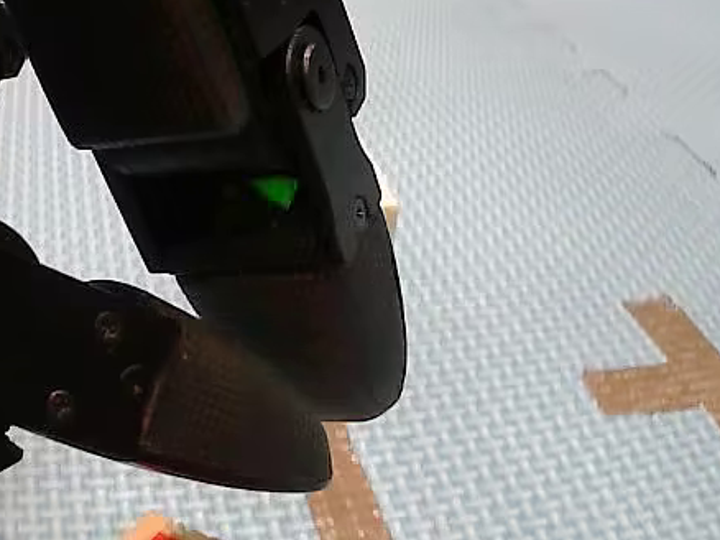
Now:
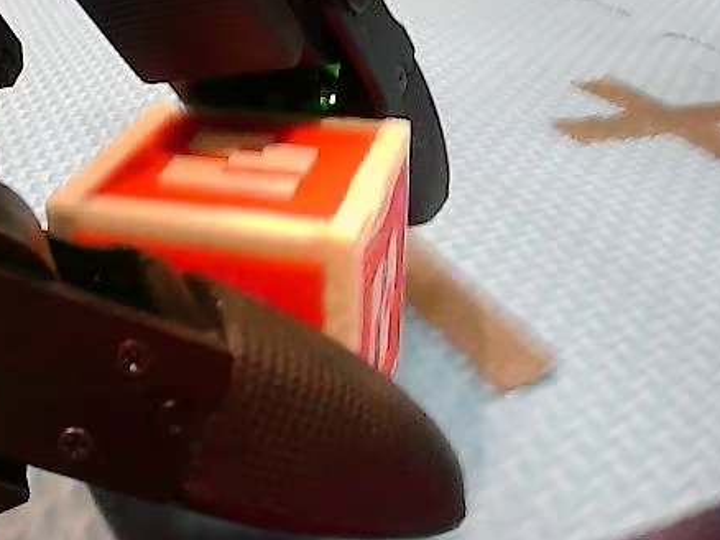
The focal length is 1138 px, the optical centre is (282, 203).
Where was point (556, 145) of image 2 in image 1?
[577, 418]
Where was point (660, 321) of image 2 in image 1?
out of view
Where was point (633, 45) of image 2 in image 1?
[705, 236]
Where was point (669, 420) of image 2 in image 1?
out of view
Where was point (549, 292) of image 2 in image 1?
out of view
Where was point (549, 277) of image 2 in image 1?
out of view
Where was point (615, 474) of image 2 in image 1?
out of view
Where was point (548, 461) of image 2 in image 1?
out of view
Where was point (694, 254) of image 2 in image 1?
out of view
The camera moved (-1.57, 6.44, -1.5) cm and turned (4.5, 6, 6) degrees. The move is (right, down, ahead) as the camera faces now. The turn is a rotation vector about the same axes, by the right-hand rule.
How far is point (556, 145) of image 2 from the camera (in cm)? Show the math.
In image 1: (577, 418)
Lens distortion: too large to triangulate
Depth ≈ 22.4 cm
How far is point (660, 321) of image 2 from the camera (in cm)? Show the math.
In image 1: out of view, so can't triangulate
Depth ≈ 15.5 cm
